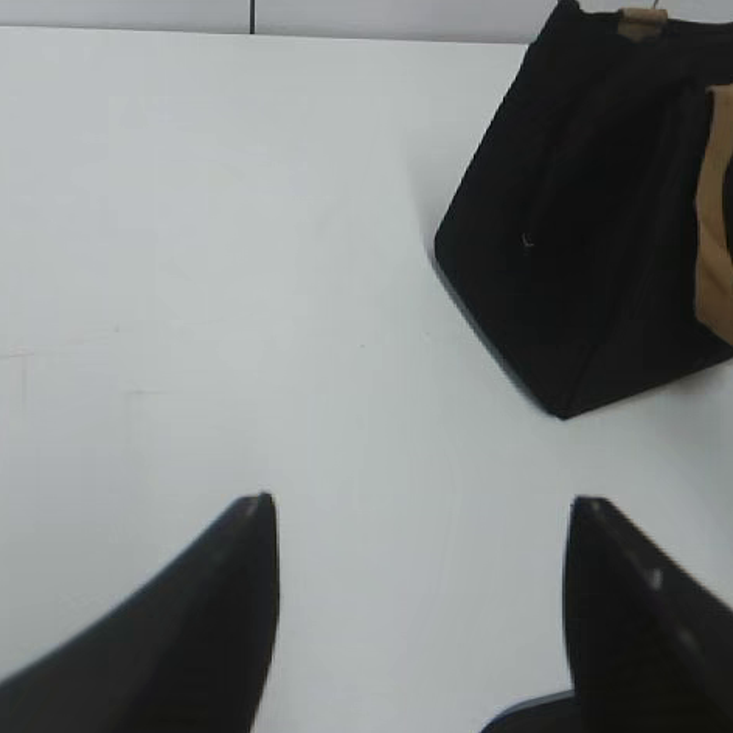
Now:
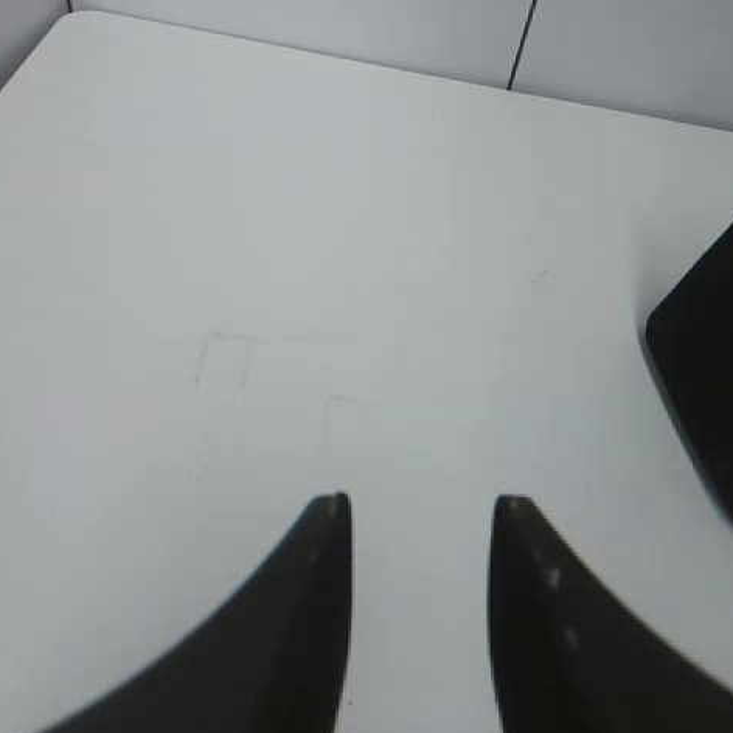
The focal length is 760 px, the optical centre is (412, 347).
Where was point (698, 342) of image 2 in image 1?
[478, 251]
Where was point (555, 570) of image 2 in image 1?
on the gripper
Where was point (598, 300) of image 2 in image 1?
[383, 231]
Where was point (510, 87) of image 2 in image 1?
[252, 31]
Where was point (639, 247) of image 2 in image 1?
[411, 171]
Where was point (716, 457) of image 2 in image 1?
[517, 353]
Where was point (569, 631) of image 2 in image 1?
on the gripper
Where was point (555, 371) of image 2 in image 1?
[356, 310]
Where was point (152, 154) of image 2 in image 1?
out of view
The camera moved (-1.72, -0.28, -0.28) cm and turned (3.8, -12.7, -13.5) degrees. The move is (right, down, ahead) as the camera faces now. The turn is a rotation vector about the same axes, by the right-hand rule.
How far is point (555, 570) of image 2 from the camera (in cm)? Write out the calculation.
In image 1: it moves with the camera, so can't triangulate
Depth by eye ≈ 9.3 cm
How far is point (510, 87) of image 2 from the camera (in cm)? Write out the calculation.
In image 1: (252, 31)
Lens distortion: small
Without the rotation = (252, 31) rotated by (-3.8, 12.7, 13.5) degrees = (492, 84)
Shift in x = 492 - 510 = -18 px
Pixels from centre = 492 - 412 = 80 px
Depth = (focal length × move right - pixels from centre × move ahead) / shift = (760 × (-1.72) - 80 × (-0.28)) / (-18) = (-1307.2 - (-22.4)) / (-18) = -1284.8 / (-18) = 71.4 cm
